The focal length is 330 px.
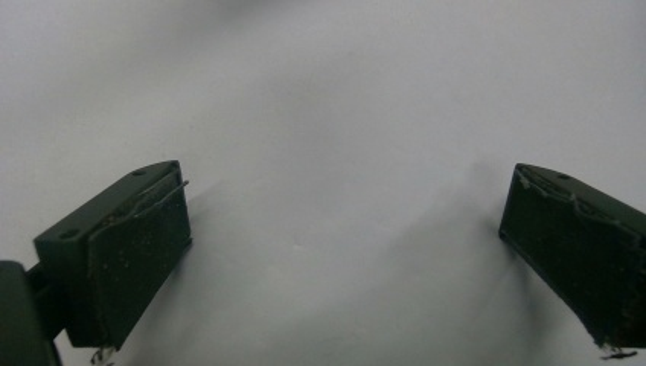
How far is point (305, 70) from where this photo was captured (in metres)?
0.120

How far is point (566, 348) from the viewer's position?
0.274 ft

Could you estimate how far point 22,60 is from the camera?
11.8 cm

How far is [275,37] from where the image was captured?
0.413ft

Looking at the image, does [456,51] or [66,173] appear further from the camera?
[456,51]

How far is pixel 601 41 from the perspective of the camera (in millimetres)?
130

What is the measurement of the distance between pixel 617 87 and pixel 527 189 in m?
0.087

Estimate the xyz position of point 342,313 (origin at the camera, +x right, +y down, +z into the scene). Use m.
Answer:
(0.005, 0.034, 0.087)

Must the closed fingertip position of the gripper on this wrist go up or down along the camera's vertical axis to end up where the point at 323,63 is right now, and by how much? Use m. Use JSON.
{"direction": "up", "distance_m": 0.046}

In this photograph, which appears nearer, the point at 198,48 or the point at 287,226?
the point at 287,226

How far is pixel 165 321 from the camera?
8.5 cm

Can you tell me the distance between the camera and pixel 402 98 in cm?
11.6

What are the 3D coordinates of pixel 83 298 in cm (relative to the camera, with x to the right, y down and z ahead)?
(-4.0, 1.9, 5.4)

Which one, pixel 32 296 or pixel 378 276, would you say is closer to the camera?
pixel 32 296

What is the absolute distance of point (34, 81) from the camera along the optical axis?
0.115 meters

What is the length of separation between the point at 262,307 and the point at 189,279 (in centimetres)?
2.1

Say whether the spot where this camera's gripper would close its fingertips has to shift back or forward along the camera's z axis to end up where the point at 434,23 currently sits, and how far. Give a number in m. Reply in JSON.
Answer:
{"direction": "forward", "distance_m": 0.020}

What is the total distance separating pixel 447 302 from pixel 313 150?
5.9cm

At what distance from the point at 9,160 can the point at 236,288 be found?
0.273ft

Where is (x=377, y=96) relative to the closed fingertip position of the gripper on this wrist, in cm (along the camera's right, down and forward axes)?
(0.9, -3.2, 0.4)

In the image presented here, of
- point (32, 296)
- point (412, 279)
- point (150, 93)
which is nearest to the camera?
point (32, 296)

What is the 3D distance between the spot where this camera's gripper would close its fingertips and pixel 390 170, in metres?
0.015

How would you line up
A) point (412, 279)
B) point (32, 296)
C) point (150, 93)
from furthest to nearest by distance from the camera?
1. point (150, 93)
2. point (412, 279)
3. point (32, 296)

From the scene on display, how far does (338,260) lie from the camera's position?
9.2cm

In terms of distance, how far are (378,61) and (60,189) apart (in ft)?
0.370

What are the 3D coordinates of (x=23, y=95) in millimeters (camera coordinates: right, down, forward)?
(-102, -30, 112)

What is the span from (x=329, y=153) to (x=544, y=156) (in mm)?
71
